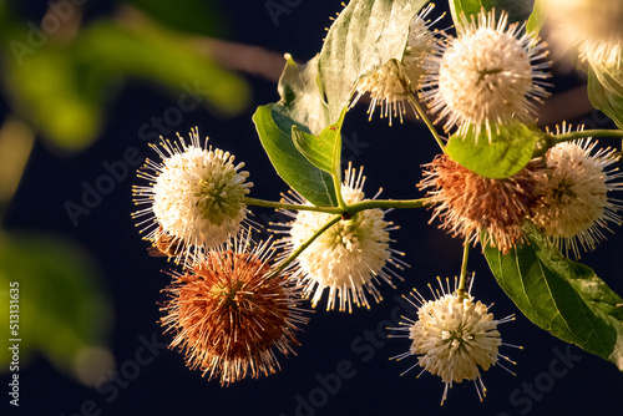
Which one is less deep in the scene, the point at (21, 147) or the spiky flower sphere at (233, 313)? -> point at (21, 147)
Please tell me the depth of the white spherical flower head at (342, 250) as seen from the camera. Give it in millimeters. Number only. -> 233
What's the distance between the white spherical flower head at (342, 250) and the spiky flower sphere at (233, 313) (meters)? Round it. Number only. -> 0.03
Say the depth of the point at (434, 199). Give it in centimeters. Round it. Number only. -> 21
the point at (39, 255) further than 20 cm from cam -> No
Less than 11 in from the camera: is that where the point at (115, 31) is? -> Yes
